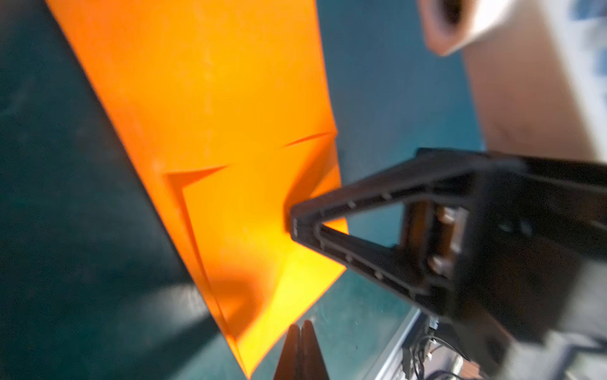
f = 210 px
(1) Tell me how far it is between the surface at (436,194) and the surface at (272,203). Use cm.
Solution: 7.0 cm
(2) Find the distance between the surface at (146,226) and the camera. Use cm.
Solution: 7.1 cm
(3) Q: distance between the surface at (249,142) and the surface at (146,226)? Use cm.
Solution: 4.7 cm
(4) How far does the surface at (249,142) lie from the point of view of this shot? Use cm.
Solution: 9.0 cm
